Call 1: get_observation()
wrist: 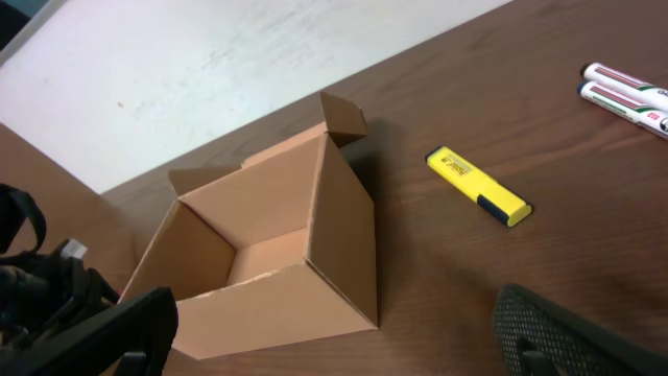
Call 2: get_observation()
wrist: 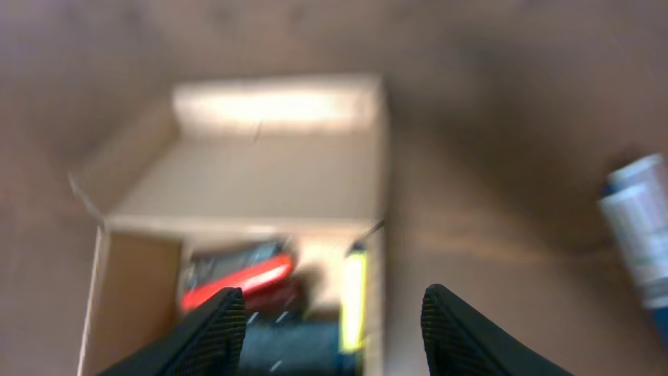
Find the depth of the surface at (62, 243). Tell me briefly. I'd estimate 344 millimetres.
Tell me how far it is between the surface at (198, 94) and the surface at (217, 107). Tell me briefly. Close to 20 millimetres.
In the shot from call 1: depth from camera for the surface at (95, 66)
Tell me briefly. About 671 millimetres from the camera.
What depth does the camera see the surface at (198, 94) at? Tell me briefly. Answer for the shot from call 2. Roughly 320 millimetres.
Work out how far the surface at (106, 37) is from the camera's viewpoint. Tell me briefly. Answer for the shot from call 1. About 624 millimetres from the camera.
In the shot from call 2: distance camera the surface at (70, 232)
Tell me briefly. Looks like 346 millimetres.
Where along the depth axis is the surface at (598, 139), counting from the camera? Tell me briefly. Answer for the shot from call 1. 267 millimetres, roughly.
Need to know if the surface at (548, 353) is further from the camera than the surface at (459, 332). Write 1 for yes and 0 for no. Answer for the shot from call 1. 0
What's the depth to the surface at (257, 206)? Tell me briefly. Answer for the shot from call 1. I'd estimate 366 millimetres.
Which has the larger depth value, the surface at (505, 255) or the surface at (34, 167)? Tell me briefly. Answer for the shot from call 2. That's the surface at (34, 167).
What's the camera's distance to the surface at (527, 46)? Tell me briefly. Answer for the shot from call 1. The depth is 400 millimetres.
